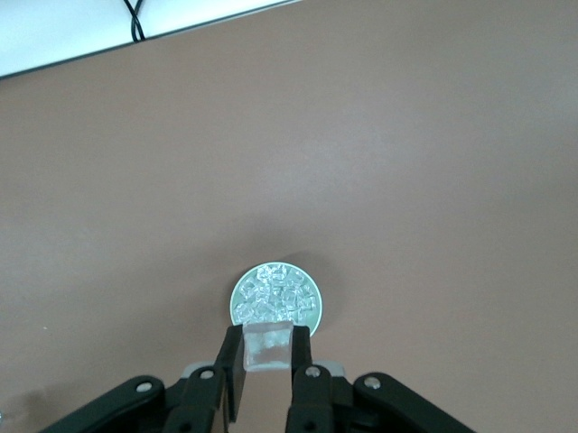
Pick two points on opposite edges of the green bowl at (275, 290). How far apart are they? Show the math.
Real size ≈ 13.0 cm
Edge pixels: (233, 289), (320, 302)
Size in pixels = √((320 - 233)² + (302 - 289)²) = 88 px
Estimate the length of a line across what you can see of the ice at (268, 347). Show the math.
Real size ≈ 2.2 cm
Edge pixels: (268, 323), (269, 369)
Size in pixels = √((269 - 268)² + (369 - 323)²) = 46 px
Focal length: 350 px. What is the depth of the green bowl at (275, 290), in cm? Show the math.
Depth = focal length × real size / size in pixels = 350 × 13.0 / 88 = 51.7 cm
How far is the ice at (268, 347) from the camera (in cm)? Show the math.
Depth = focal length × real size / size in pixels = 350 × 2.2 / 46 = 16.7 cm
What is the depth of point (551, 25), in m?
0.553
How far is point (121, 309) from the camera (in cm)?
55.4
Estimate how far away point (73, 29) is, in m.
0.535
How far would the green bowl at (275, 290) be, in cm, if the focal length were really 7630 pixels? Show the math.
Depth = focal length × real size / size in pixels = 7630 × 13.0 / 88 = 1127.2 cm
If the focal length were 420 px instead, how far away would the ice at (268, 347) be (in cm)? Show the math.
Depth = focal length × real size / size in pixels = 420 × 2.2 / 46 = 20.1 cm
